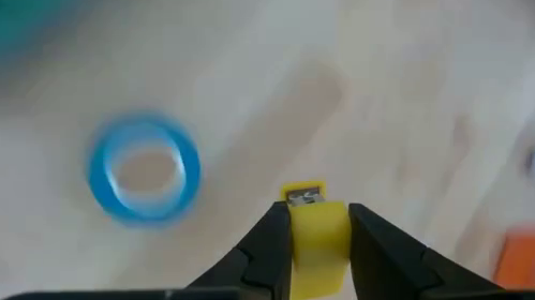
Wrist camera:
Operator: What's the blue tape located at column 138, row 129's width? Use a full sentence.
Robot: The physical width of the blue tape located at column 138, row 129 comes out to 6.0 cm.
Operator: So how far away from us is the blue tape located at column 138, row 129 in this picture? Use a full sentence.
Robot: From where the picture was taken, the blue tape located at column 138, row 129 is about 19.9 cm away.
